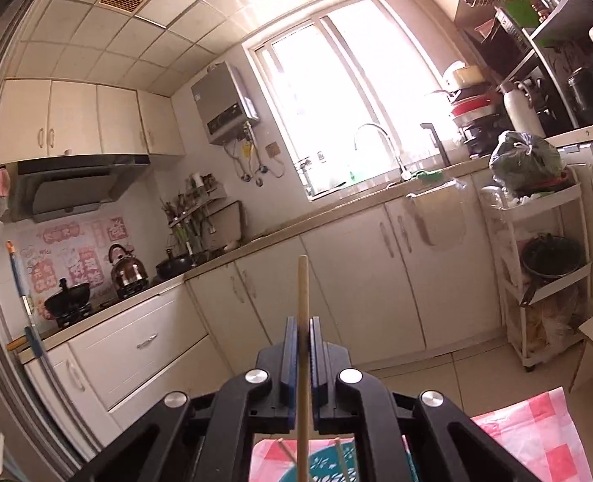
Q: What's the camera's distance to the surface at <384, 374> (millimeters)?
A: 1036 mm.
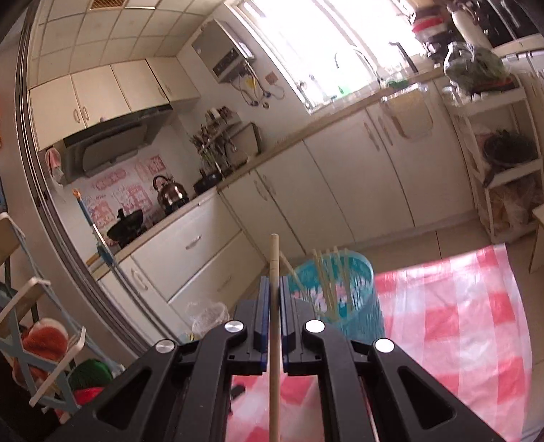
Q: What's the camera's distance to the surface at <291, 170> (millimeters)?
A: 1205 mm.
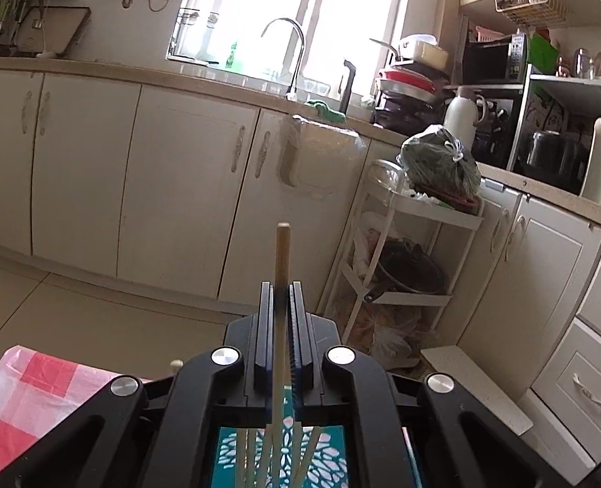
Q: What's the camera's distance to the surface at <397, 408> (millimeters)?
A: 64 mm.
